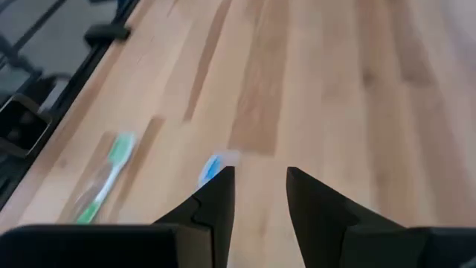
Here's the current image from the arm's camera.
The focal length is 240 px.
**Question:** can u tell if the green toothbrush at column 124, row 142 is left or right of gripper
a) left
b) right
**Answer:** a

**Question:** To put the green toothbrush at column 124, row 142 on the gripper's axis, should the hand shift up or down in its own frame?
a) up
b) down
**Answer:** b

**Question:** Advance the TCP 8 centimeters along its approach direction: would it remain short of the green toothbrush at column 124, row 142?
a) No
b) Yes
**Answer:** b

